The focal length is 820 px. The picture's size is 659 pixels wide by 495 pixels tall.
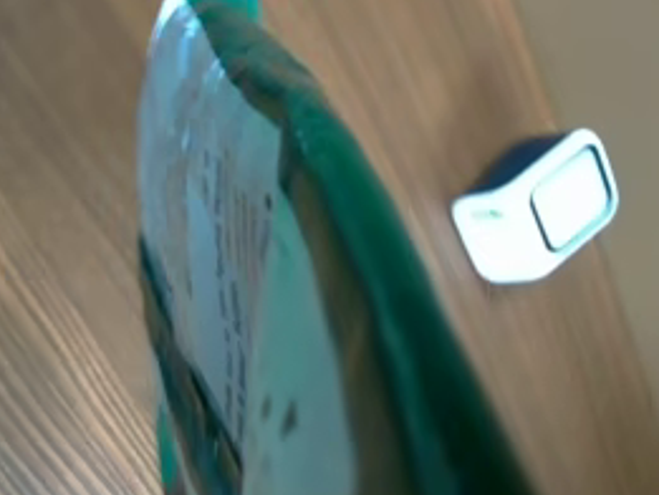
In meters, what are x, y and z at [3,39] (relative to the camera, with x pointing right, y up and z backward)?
(-0.169, 0.108, -0.424)

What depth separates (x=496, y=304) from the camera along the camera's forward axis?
73.1 centimetres

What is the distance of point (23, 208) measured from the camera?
0.43 meters

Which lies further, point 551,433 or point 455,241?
point 551,433

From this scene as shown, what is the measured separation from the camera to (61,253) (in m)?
0.45

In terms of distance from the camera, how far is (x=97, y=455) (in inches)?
18.25

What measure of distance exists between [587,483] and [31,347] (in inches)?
24.48

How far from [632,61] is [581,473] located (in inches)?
16.33

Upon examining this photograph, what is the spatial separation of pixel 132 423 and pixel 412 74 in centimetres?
34.6

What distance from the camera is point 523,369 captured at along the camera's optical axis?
2.509 ft

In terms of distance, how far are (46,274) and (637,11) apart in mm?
526

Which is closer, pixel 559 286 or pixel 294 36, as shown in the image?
pixel 294 36

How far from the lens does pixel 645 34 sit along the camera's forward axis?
0.70 meters

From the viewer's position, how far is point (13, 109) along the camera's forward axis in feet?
1.41

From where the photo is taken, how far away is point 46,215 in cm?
44.1

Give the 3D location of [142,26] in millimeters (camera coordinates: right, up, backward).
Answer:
(-110, 129, -480)

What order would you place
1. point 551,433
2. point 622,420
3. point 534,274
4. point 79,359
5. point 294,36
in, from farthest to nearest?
1. point 622,420
2. point 551,433
3. point 534,274
4. point 294,36
5. point 79,359
